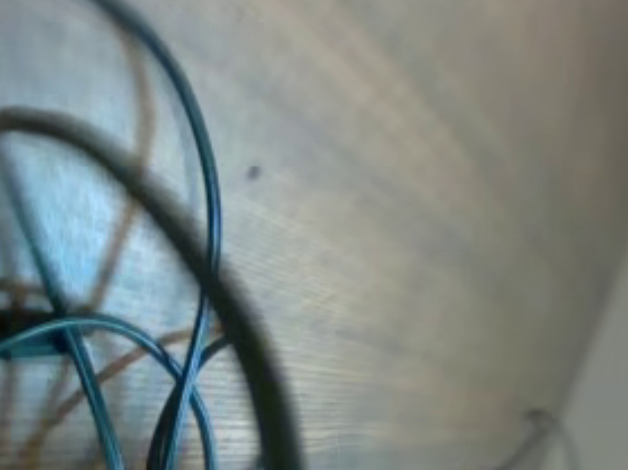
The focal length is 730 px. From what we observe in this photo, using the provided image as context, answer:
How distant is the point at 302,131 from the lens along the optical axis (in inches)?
9.23

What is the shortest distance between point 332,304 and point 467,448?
28.3 centimetres

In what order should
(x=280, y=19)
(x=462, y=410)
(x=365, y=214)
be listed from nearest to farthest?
(x=280, y=19) < (x=365, y=214) < (x=462, y=410)

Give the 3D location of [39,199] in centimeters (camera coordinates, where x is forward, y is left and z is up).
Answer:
(15.9, 6.0, 0.8)

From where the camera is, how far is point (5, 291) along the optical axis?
0.517ft

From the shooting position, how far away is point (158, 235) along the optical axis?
192mm

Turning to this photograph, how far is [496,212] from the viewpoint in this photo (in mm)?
415

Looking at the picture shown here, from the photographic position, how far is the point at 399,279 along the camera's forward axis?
33.0 cm

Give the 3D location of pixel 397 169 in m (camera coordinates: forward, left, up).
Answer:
(0.296, -0.033, 0.026)

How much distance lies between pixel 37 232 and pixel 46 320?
2.1 cm

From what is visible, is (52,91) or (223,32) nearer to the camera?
(52,91)

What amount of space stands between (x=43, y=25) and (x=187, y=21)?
0.041 metres

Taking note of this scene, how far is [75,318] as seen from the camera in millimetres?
172

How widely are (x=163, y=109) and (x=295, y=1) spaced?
2.26 inches

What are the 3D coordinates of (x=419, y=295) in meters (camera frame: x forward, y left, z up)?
(0.356, -0.051, -0.030)

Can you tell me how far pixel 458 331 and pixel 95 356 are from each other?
27.6 centimetres

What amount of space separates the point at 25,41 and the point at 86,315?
65mm

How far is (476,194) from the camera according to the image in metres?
0.381

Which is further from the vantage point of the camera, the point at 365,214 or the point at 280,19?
the point at 365,214

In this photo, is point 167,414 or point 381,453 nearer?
point 167,414

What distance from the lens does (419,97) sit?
0.967ft

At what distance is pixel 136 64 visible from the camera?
0.171 meters

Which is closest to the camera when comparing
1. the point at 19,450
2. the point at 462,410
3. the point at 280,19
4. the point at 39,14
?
the point at 39,14
